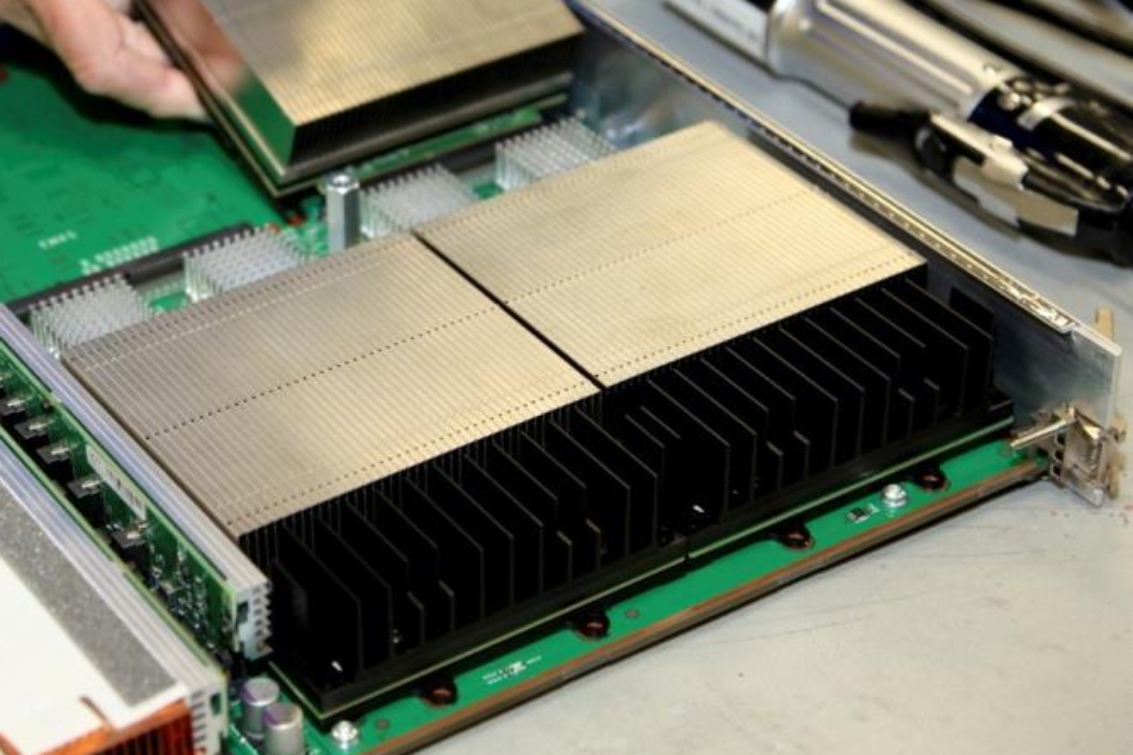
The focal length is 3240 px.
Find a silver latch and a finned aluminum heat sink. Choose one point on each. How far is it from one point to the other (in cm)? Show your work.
Silver latch: at (1077, 452), depth ≈ 100.3 cm
Finned aluminum heat sink: at (321, 379), depth ≈ 97.8 cm
Gap in the image plane ≈ 23.5 cm
Depth gap = 100.3 - 97.8 = 2.5 cm
Total distance = sqrt(gap in the image plane^2 + depth gap^2) = sqrt(23.5^2 + 2.5^2) = 23.6 cm
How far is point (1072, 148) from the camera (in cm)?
108.5
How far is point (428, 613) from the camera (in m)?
0.925
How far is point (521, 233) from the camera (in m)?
1.040
